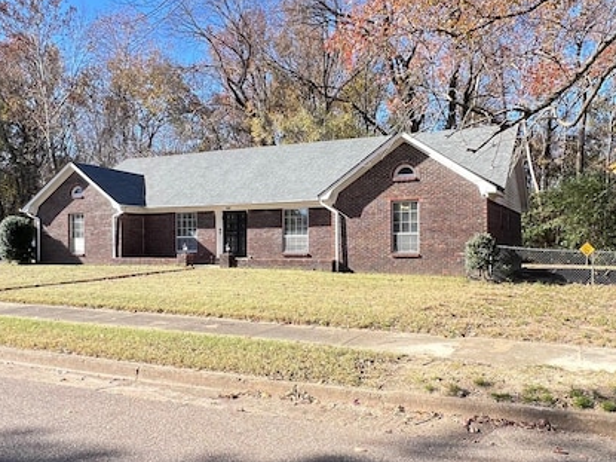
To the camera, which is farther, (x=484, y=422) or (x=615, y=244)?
(x=615, y=244)

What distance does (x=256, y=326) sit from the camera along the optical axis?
998 cm

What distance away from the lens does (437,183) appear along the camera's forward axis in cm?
1894

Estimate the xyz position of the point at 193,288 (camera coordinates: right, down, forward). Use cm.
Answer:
(-285, 146, 1524)

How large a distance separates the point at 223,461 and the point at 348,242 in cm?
1656

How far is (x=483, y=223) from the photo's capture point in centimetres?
1808

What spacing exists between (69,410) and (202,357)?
1.84 meters

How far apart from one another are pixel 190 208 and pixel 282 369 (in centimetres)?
1914

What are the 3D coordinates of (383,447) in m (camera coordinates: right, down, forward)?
(0.60, 1.72, 4.61)

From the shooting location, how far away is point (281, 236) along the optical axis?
22.8m

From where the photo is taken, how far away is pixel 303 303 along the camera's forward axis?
39.5ft

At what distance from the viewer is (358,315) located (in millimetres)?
10396

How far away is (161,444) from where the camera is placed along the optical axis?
481 cm

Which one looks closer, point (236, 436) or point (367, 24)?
point (236, 436)

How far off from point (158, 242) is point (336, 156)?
8.82 metres

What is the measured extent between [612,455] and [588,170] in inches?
1325

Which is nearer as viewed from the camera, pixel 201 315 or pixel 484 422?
pixel 484 422

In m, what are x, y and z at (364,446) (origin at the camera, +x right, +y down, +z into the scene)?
(0.45, 1.72, 4.66)

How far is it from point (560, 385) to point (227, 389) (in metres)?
3.51

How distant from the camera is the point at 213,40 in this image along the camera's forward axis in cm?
3648

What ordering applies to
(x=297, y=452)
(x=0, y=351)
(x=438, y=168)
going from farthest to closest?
(x=438, y=168) → (x=0, y=351) → (x=297, y=452)

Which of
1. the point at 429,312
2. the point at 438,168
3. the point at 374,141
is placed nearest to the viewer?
the point at 429,312

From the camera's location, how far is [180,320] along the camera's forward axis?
1075 cm
